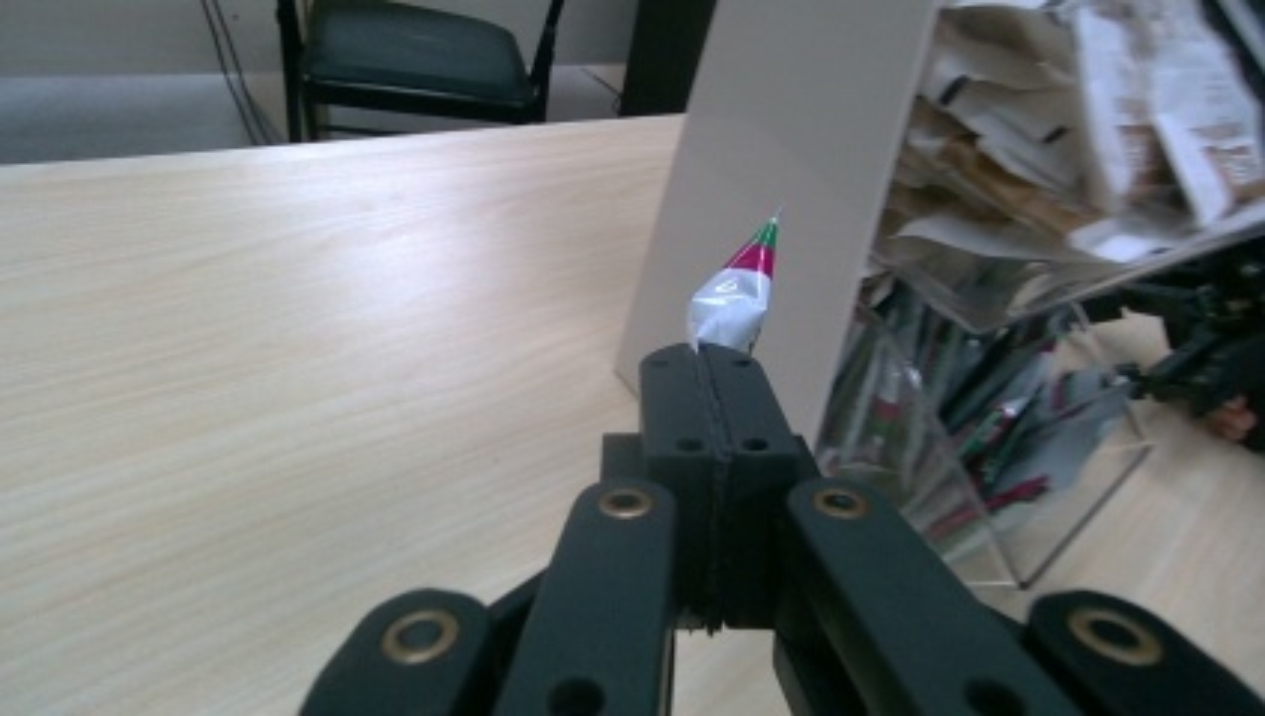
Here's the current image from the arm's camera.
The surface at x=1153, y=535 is 0 centimetres above the table.
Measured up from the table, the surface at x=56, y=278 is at 0 centimetres.
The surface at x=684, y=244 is 9 centimetres above the table.
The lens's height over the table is 23 centimetres.
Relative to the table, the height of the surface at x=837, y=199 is 14 centimetres.
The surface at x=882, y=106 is 17 centimetres above the table.
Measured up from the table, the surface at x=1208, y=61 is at 21 centimetres.
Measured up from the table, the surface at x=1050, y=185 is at 17 centimetres.
